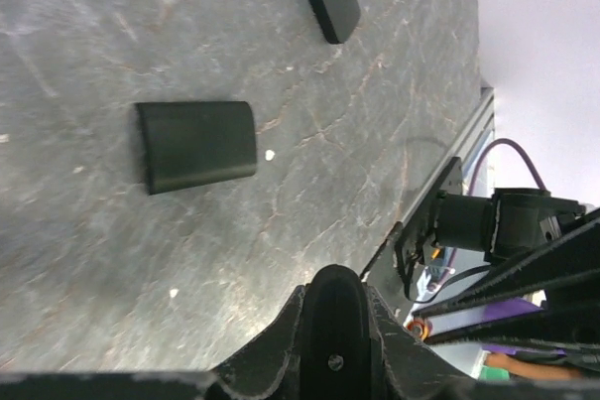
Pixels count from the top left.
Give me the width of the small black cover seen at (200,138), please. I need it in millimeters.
38
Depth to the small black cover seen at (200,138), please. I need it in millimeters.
202
